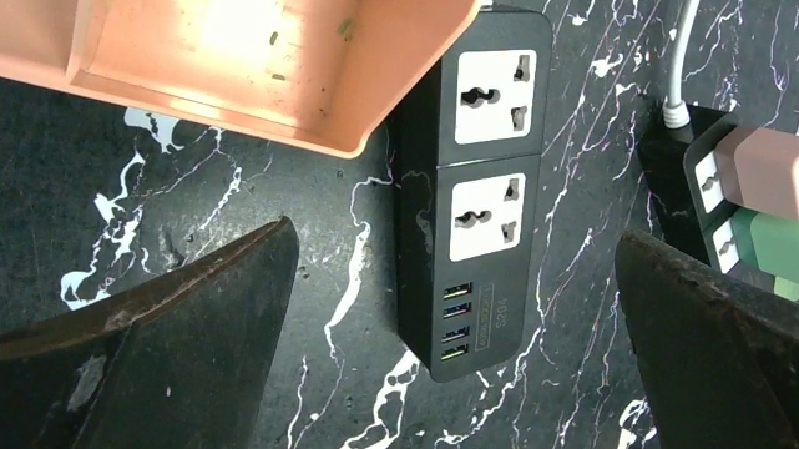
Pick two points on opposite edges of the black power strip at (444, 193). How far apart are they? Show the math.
True span ≈ 6.0 cm
Endpoints: (394, 190), (536, 200)
Span in the image = √((536 − 394)² + (200 − 190)²) = 142 px
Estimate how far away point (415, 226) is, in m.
0.22
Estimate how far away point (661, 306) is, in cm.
11.3
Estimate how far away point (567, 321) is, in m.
0.31
